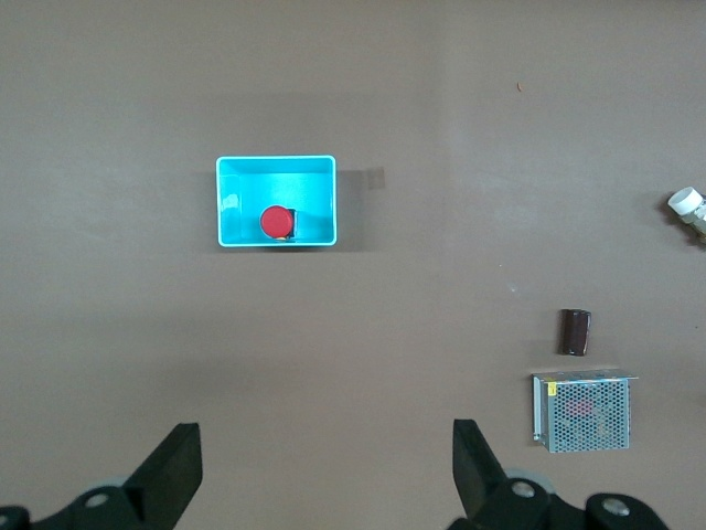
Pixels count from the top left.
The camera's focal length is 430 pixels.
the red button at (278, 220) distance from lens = 52 centimetres
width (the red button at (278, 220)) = 4 centimetres
